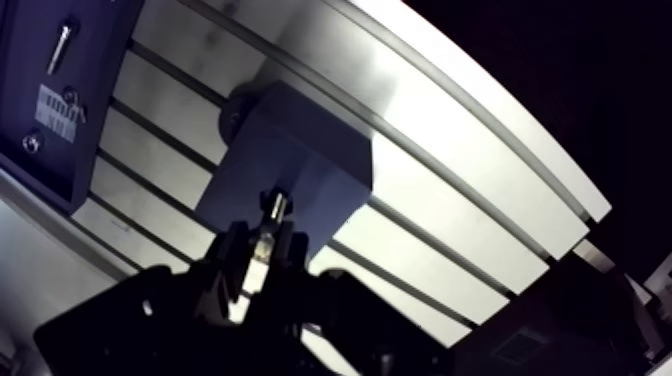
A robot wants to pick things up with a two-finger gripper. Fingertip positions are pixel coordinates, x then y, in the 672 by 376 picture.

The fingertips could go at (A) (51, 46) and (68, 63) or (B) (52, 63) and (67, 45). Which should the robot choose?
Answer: A

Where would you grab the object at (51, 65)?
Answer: [[50, 32], [77, 61]]

